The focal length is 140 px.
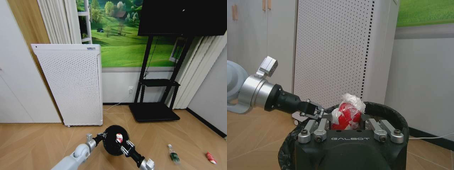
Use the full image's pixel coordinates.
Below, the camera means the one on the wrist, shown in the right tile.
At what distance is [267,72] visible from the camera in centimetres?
30.6

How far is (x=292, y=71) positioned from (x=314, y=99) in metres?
0.315

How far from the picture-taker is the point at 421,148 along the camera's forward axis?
0.856m

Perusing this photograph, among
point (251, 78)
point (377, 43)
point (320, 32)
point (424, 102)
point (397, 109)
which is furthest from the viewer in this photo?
point (397, 109)

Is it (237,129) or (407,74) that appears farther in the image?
(407,74)

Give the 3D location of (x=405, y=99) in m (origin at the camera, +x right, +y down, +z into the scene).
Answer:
(0.494, 0.100, 1.023)

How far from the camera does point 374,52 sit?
61.4 centimetres

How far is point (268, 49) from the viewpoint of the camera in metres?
1.198

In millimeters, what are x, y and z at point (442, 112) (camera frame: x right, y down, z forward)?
(671, 172, 890)

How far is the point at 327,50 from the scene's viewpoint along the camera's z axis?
747mm

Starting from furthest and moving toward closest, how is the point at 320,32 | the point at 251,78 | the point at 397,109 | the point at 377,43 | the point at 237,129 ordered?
1. the point at 397,109
2. the point at 237,129
3. the point at 320,32
4. the point at 377,43
5. the point at 251,78

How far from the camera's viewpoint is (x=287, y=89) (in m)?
1.066

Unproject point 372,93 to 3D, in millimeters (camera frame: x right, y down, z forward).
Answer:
(166, 34, 678)

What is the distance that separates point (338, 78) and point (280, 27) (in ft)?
2.266

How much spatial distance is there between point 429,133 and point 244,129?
1222 millimetres

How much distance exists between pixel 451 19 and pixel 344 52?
703mm

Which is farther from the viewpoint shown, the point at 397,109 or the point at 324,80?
the point at 397,109

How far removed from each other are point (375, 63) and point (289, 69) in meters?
0.653

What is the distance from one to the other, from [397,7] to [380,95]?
493 mm

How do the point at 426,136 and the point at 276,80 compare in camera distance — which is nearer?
the point at 426,136

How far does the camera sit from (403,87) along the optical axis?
1.022 m

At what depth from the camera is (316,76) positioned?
2.682ft

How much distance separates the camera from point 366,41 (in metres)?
0.605
